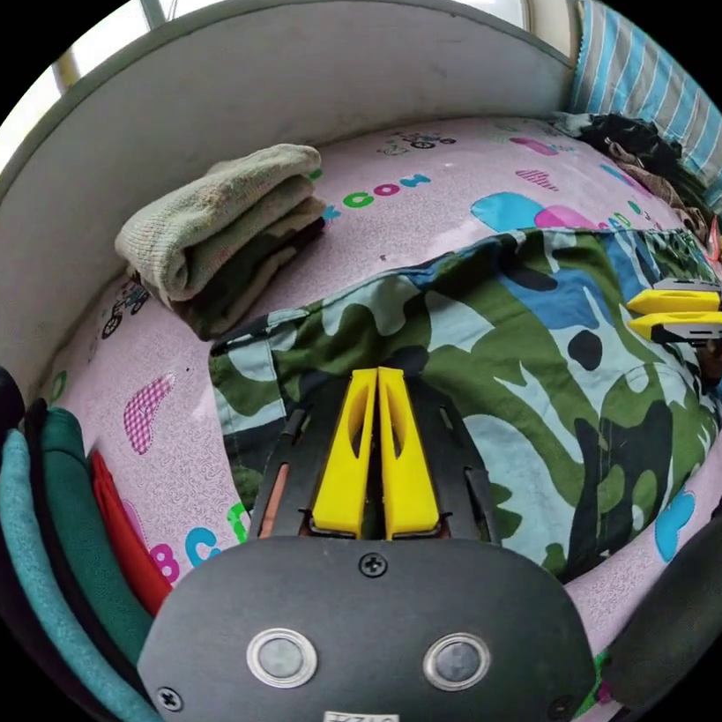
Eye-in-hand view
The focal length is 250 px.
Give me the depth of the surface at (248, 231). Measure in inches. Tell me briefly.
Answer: The estimated depth of the surface at (248, 231) from the camera is 8.8 in.
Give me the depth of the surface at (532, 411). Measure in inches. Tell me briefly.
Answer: The estimated depth of the surface at (532, 411) from the camera is 6.0 in.
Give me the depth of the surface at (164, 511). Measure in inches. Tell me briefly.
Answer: The estimated depth of the surface at (164, 511) from the camera is 6.9 in.
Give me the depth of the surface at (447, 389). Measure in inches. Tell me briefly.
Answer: The estimated depth of the surface at (447, 389) from the camera is 6.9 in.
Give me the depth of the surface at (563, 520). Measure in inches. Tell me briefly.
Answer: The estimated depth of the surface at (563, 520) from the camera is 4.1 in.
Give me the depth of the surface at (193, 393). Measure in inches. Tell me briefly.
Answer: The estimated depth of the surface at (193, 393) from the camera is 9.1 in.
